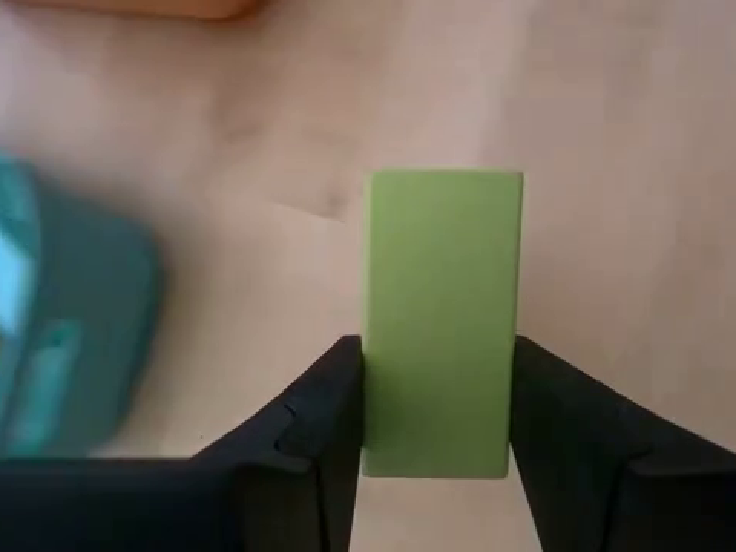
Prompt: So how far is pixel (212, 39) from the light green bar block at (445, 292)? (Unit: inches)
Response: roughly 7.6 in

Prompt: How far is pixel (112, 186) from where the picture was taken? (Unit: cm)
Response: roughly 23.8 cm

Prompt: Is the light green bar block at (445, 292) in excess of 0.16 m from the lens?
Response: no

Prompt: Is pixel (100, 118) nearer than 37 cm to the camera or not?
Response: yes

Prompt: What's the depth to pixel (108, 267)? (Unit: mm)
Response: roughly 180 mm

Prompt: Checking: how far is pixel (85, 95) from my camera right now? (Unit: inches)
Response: roughly 9.6 in

